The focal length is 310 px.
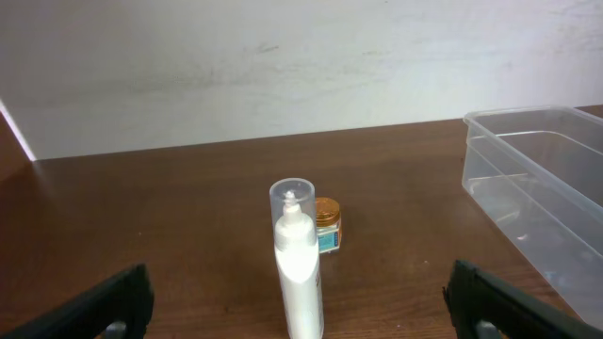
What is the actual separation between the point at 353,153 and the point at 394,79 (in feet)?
0.589

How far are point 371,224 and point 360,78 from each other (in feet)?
1.060

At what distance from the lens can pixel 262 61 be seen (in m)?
0.563

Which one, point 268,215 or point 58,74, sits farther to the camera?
point 58,74

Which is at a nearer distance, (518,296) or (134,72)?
(518,296)

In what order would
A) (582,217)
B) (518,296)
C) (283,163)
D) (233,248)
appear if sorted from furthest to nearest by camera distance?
(283,163), (233,248), (582,217), (518,296)

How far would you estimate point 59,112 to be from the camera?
1.940 feet

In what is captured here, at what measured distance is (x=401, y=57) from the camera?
56.9 cm

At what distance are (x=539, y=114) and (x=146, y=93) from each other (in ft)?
2.083

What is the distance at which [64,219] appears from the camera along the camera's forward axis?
43.9 cm

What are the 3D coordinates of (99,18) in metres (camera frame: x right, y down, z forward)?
(-0.346, -0.260, 0.516)

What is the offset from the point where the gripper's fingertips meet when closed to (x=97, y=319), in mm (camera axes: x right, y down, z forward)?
(-47, 1, -25)

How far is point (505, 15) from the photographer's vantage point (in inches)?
21.27

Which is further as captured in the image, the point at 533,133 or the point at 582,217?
the point at 533,133

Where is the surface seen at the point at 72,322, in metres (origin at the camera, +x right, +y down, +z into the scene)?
(-0.048, 0.032, 0.063)

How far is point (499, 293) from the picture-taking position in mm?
72

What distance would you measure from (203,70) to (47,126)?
0.344m

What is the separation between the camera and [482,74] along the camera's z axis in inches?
23.26

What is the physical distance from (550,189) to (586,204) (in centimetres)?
3.7

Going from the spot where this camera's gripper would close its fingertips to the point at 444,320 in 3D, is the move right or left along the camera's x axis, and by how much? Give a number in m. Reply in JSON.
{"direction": "right", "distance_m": 0.121}

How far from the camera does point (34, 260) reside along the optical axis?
369 millimetres

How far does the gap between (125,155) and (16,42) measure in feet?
0.835

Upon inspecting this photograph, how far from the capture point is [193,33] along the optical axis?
53.4 cm

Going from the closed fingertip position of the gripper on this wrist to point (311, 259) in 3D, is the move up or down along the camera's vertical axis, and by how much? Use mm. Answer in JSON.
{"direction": "down", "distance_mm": 24}

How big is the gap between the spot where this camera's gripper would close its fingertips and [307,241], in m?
0.100

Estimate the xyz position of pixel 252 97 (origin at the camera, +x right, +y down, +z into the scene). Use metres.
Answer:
(-0.096, -0.142, 0.594)

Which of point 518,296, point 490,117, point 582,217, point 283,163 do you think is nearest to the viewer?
point 518,296
